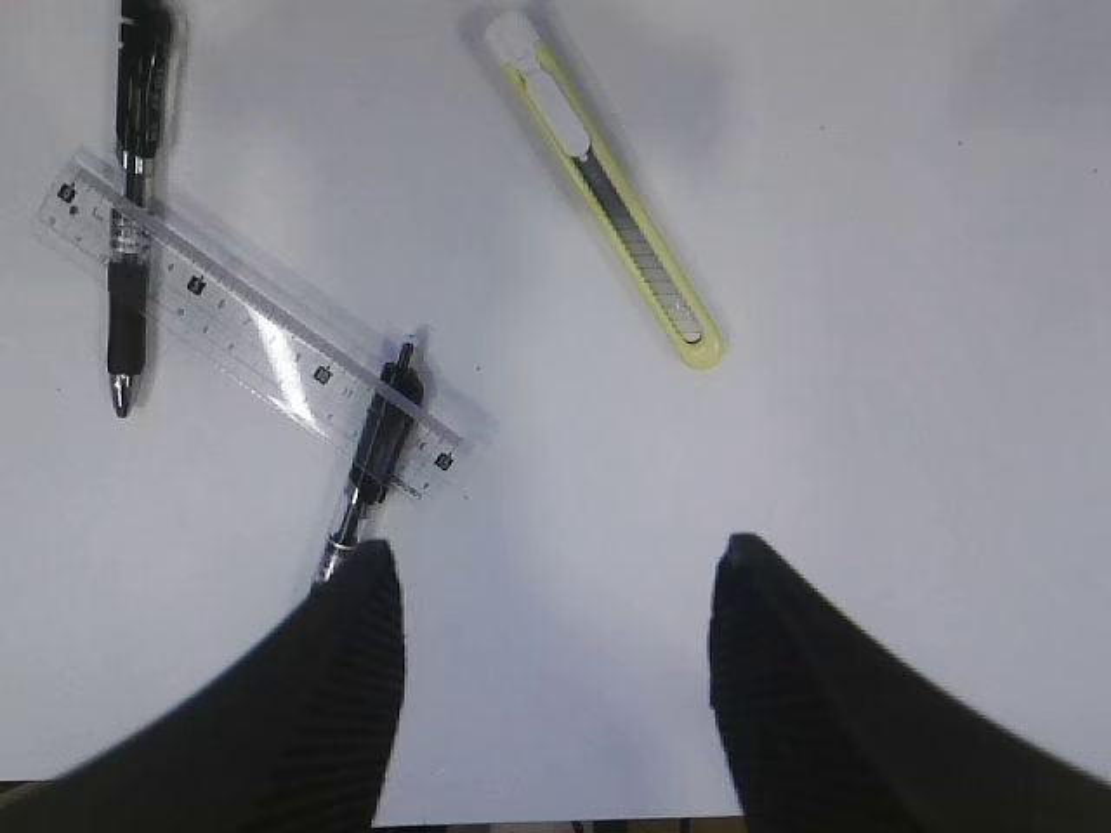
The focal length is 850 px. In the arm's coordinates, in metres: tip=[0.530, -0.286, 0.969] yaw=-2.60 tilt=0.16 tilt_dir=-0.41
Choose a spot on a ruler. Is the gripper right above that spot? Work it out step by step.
Ruler: at (210, 299)
Where the gripper would land: (588, 308)
Error right in the picture ≈ -0.124 m
Error up in the picture ≈ 0.003 m
Picture right, in the arm's axes = (cos(yaw), sin(yaw)) = (cos(-2.60), sin(-2.60)) = (-0.857, -0.516)
Picture up, in the arm's axes = (-sin(yaw), cos(yaw)) = (0.516, -0.857)
Move = error right × picture right + error up × picture up = -0.124 × (-0.857, -0.516) + 0.003 × (0.516, -0.857) = (0.108, 0.061) m
Goal = tip + move = (0.530, -0.286) + (0.108, 0.061) = (0.638, -0.225) m
Length of the move = √(0.108² + 0.061²) = 0.124 m
Lined up (within 0.02 m)? 0.124 ≥ 0.02, so no
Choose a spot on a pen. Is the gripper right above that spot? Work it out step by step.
Pen: at (151, 42)
Where the gripper would land: (588, 308)
Error right in the picture ≈ -0.137 m
Error up in the picture ≈ 0.084 m
Picture right, in the arm's axes = (cos(yaw), sin(yaw)) = (cos(-2.60), sin(-2.60)) = (-0.857, -0.516)
Picture up, in the arm's axes = (-sin(yaw), cos(yaw)) = (0.516, -0.857)
Move = error right × picture right + error up × picture up = -0.137 × (-0.857, -0.516) + 0.084 × (0.516, -0.857) = (0.161, -0.001) m
Goal = tip + move = (0.530, -0.286) + (0.161, -0.001) = (0.691, -0.287) m
Length of the move = √(0.161² + (-0.001)²) = 0.161 m
Lined up (within 0.02 m)? 0.161 ≥ 0.02, so no
